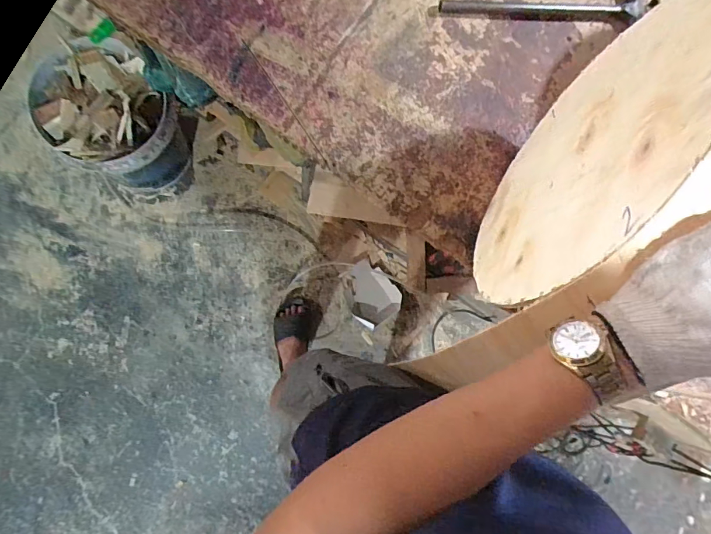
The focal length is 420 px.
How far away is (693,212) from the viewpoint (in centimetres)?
26.8

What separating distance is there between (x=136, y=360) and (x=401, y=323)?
76.3 centimetres

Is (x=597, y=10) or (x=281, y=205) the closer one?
(x=597, y=10)

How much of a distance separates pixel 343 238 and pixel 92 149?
651mm

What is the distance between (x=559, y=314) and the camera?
338 mm

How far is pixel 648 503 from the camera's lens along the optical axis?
1.34m

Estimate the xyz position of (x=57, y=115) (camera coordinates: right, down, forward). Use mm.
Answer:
(-612, -311, 873)

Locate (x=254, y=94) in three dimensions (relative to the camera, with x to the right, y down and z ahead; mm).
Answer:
(-125, -214, 529)

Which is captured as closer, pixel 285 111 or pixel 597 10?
pixel 285 111

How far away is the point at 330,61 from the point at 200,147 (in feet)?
2.34

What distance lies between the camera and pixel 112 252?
1.13m

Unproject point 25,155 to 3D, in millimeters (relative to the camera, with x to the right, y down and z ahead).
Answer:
(-782, -263, 1006)

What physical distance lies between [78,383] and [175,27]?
1.04 meters

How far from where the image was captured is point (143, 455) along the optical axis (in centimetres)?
121.0

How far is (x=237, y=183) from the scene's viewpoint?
3.938ft

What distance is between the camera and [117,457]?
3.930 ft

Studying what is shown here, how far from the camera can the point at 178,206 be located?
1.17m

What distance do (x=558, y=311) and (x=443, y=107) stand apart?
34.7 centimetres

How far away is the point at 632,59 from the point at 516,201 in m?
0.17

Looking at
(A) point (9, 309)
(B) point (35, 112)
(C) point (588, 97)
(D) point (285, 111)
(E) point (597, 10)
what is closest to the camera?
(C) point (588, 97)

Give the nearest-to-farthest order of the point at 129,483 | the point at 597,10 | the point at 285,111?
1. the point at 285,111
2. the point at 597,10
3. the point at 129,483

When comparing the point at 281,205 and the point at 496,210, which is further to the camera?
the point at 281,205

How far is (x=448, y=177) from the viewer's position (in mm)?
569
